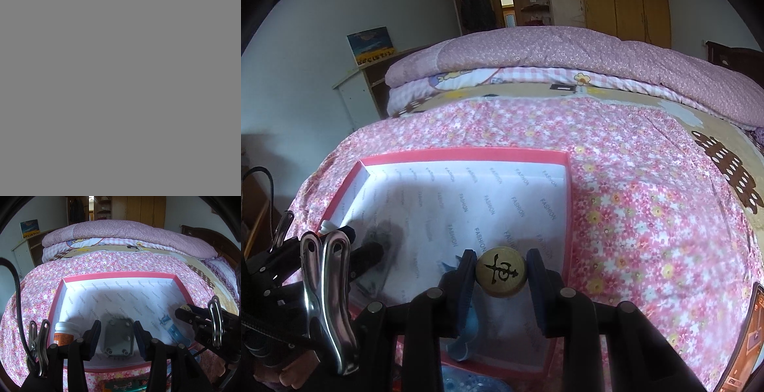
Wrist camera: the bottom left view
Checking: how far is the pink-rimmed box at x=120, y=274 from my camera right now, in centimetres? 19.6cm
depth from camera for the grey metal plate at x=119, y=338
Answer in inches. 5.3in
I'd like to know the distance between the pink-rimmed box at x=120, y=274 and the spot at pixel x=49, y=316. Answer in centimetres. 16.4cm
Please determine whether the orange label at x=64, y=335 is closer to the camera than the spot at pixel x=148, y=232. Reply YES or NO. YES
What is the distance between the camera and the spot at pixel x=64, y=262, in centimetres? 31.8cm
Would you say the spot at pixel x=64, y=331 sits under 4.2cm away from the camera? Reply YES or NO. NO
